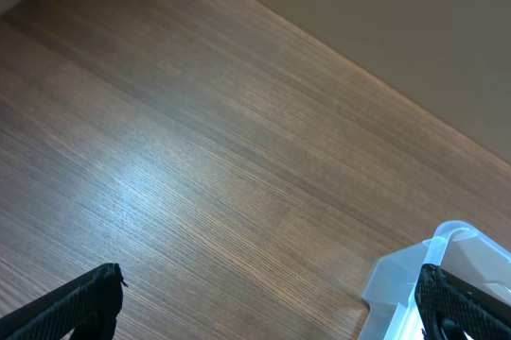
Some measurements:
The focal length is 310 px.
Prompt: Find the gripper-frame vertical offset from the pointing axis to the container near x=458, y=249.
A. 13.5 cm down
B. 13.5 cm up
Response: A

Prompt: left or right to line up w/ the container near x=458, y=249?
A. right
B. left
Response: A

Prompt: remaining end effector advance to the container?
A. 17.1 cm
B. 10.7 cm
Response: A

